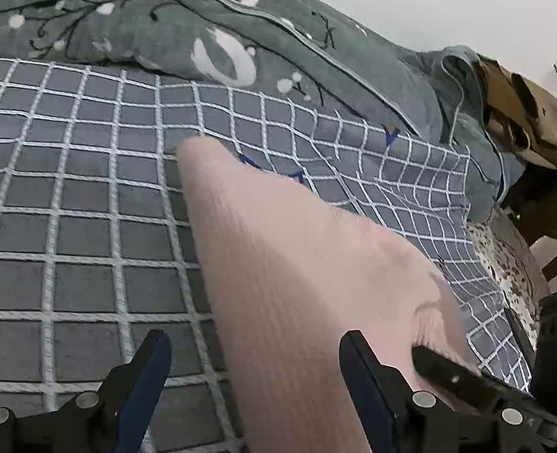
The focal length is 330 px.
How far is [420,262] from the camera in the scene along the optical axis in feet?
0.757

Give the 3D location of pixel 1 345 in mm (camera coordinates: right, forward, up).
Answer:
(-134, 106, -55)

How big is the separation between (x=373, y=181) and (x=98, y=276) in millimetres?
367

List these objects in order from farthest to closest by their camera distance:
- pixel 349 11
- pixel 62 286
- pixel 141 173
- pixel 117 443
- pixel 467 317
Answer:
pixel 349 11 > pixel 467 317 > pixel 141 173 > pixel 62 286 > pixel 117 443

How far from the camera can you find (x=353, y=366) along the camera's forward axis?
0.321 ft

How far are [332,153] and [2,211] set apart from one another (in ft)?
1.292

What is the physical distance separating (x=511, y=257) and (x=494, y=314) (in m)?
0.401

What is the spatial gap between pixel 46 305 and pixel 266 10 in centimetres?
45.0

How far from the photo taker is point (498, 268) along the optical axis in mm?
574

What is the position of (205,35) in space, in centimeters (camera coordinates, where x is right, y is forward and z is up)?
(-8.4, 33.9, 23.4)

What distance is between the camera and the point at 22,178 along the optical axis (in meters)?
0.178

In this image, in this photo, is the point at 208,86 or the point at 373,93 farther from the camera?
the point at 373,93

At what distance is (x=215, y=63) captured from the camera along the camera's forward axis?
36.0 cm

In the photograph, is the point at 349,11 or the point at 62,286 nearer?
the point at 62,286

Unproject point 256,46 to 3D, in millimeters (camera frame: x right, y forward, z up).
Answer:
(-25, 382, 239)

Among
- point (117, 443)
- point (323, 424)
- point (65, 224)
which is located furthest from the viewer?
point (65, 224)

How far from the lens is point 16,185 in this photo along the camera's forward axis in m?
0.171

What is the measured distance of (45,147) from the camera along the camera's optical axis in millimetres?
207

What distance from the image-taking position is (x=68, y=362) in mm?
122

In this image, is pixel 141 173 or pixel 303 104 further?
pixel 303 104

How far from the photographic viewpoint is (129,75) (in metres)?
0.313

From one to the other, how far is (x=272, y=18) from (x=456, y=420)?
0.461m

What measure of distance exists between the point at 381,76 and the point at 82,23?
1.453 ft
